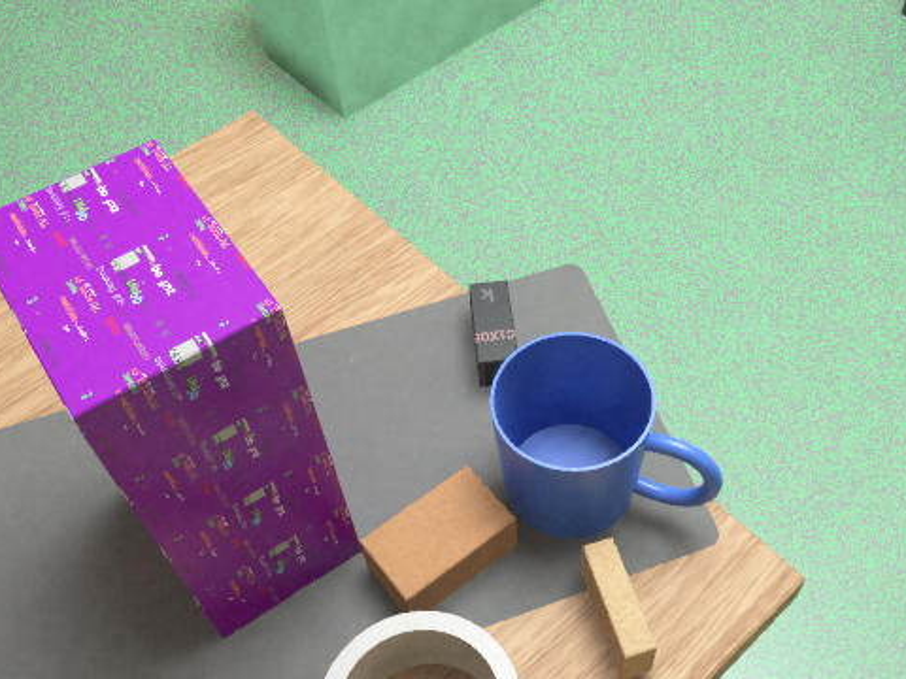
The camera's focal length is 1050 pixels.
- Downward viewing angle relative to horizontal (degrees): 53
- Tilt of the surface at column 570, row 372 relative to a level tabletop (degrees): 87
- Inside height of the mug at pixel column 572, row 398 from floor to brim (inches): 3.3
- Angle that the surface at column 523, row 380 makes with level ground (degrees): 87
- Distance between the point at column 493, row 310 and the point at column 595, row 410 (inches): 3.7
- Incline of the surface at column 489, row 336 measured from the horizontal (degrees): 0
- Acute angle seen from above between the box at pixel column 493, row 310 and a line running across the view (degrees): 85
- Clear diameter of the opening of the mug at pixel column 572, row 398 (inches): 3.2
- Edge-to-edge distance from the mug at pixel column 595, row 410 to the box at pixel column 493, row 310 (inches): 1.4
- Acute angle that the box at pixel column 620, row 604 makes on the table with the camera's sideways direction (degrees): 75
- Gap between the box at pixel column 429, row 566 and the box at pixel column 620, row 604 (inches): 1.5
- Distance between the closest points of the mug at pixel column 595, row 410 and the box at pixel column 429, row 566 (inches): 0.4
